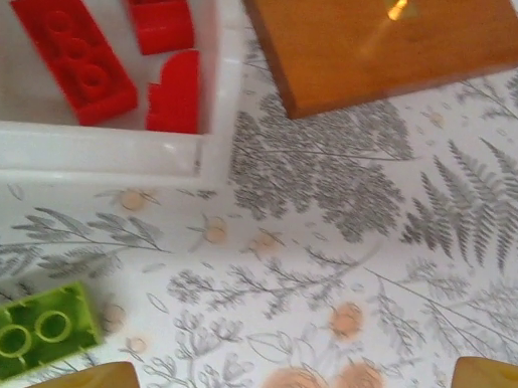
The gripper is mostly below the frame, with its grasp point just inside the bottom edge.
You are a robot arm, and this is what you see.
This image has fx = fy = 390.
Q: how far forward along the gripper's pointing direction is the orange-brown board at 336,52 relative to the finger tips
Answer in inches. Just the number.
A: 8
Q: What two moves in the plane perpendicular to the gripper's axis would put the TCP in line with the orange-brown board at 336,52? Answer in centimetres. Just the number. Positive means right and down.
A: 3, -7
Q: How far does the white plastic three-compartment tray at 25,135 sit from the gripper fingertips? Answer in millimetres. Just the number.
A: 151
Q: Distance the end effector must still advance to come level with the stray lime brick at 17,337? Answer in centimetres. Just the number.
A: 7
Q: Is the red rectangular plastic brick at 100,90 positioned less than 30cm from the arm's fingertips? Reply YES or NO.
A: YES
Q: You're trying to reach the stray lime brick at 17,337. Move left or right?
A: left
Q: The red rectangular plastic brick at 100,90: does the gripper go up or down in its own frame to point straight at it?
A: up
